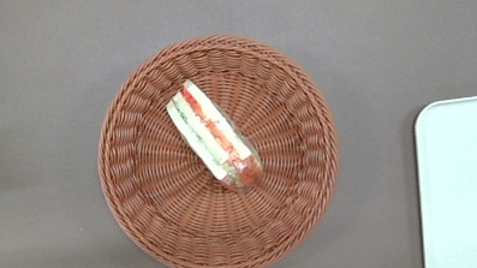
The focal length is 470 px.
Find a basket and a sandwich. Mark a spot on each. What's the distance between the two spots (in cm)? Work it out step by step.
Basket: pixel (151, 201), depth ≈ 61.8 cm
Sandwich: pixel (213, 134), depth ≈ 52.1 cm
Offset in the image plane ≈ 11.2 cm
Depth offset = 61.8 − 52.1 = 9.7 cm
Distance = √(offset in the image plane² + depth offset²) = √(11.2² + 9.7²) = 14.8 cm
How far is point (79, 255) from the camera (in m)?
0.64
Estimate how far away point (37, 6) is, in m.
0.59
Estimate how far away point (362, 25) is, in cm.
60.4
